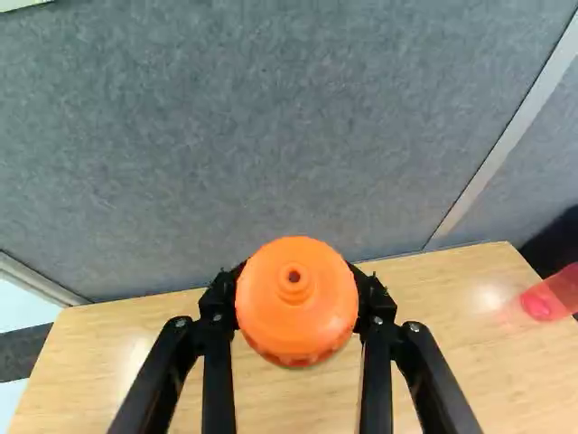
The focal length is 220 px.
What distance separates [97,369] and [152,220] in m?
0.313

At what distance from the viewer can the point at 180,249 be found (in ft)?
1.346

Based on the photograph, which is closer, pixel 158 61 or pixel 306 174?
pixel 158 61

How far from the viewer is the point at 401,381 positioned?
36.2 centimetres

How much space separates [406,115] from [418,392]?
0.298m

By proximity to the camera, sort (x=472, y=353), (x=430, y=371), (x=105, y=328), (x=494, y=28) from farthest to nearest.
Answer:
(x=105, y=328)
(x=472, y=353)
(x=494, y=28)
(x=430, y=371)

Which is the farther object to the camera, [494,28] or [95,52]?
[494,28]

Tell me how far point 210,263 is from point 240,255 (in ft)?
0.223

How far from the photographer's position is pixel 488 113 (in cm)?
29.1

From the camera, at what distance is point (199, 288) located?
48.6 cm

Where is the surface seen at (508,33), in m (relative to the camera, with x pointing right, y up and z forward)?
(0.231, 0.209, 0.220)

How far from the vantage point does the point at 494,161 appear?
0.360m

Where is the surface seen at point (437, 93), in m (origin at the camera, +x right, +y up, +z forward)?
(0.175, 0.163, 0.262)

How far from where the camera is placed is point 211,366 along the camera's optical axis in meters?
0.096

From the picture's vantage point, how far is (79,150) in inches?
9.76

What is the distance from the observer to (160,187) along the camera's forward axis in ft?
0.997

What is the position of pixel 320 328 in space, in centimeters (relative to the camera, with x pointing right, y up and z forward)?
(1.1, -4.8, 10.0)

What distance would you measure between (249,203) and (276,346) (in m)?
0.278

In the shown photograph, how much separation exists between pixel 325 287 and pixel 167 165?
0.901 ft

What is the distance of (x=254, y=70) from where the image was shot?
0.217 metres

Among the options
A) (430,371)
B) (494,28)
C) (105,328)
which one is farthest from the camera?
(105,328)

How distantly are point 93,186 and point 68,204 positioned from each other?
59 mm

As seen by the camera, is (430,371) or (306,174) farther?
(306,174)
